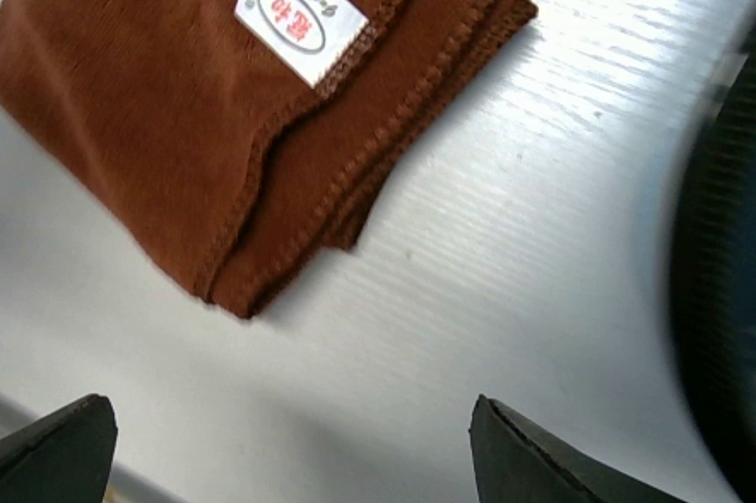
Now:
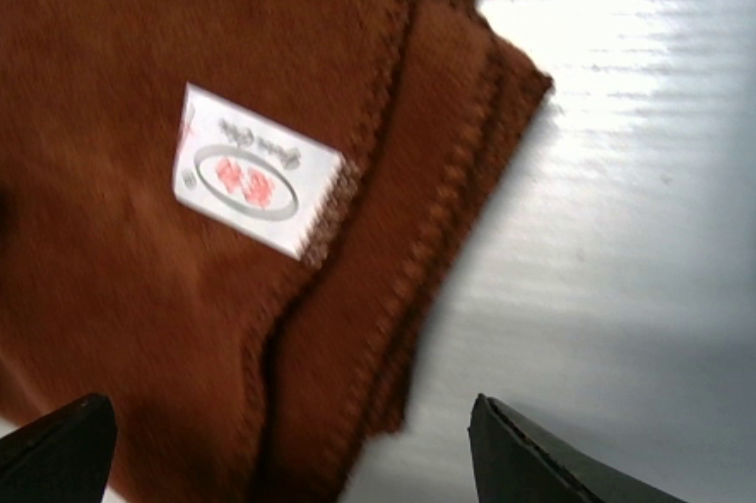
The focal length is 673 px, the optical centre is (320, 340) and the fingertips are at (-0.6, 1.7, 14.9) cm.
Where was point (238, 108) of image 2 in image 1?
out of view
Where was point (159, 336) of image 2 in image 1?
[193, 118]
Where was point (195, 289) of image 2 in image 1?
[230, 90]
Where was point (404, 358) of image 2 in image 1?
[368, 188]
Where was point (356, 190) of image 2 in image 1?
[369, 47]
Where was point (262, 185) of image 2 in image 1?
[302, 23]
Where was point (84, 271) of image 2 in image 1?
[148, 51]
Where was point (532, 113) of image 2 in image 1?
[515, 31]
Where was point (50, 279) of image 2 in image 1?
[120, 50]
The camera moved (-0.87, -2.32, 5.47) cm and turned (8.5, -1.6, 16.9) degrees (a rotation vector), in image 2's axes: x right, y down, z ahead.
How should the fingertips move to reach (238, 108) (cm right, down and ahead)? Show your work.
In image 1: out of view, so can't triangulate
Estimated depth ≈ 14.5 cm
Right of the camera = (x - centre x) × depth / focal length = (238 - 320) × 14.5 / 673 = -1.8 cm
Down from the camera = (y - centre y) × depth / focal length = (108 - 340) × 14.5 / 673 = -5.0 cm
Offset = (right, down, depth) - fingertips = (-1.8, -5.0, 14.5) - (-0.6, 1.7, 14.9) = (-1.2, -6.7, -0.4) cm
Would closing now pinch that exact spot? no
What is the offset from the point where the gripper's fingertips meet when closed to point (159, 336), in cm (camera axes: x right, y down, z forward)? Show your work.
In image 1: (193, 118)
Lens distortion: small
With the camera's turn undone = (193, 118) rotated by (-8.5, 1.6, -16.9) degrees = (173, 265)
Disparity in y = 265 - 336 = -71 px
Pixels from centre = 265 - 340 = -75 px
Depth = (focal length × move down - pixels from centre × move ahead) / disparity = (673 × (-2.32) - (-75) × 5.47) / (-71) = (-1561.36 - (-410.25)) / (-71) = -1151.11 / (-71) = 16.2 cm
Right of the camera = (x - centre x) × depth / focal length = (159 - 320) × 16.2 / 673 = -3.9 cm
Down from the camera = (y - centre y) × depth / focal length = (336 - 340) × 16.2 / 673 = -0.1 cm
Offset = (right, down, depth) - fingertips = (-3.9, -0.1, 16.2) - (-0.6, 1.7, 14.9) = (-3.3, -1.8, 1.3) cm
Would closing now pinch that exact spot? no
